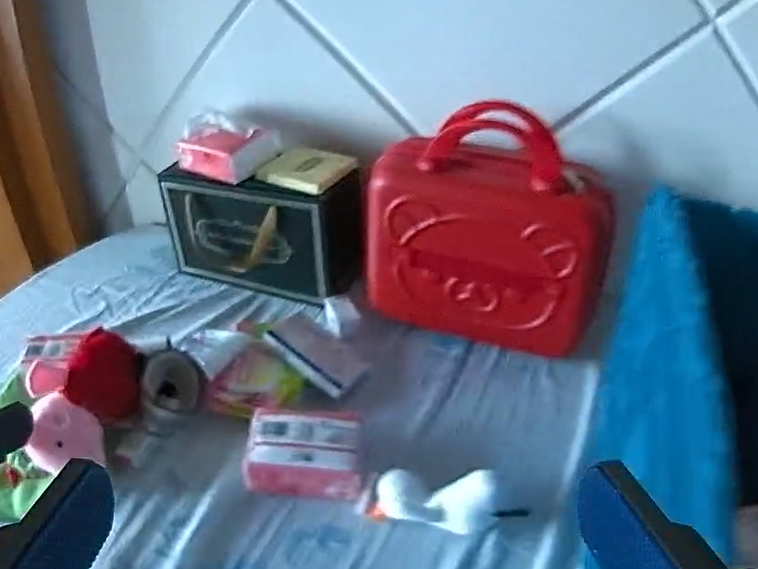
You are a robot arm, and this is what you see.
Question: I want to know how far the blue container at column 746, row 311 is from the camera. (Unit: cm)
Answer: Approximately 46.1 cm.

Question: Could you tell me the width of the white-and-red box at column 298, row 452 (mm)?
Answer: 112 mm, roughly.

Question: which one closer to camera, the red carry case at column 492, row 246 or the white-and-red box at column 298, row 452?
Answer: Closer: the white-and-red box

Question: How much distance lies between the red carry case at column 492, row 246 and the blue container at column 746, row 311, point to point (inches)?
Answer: Roughly 11.5 in in a straight line.

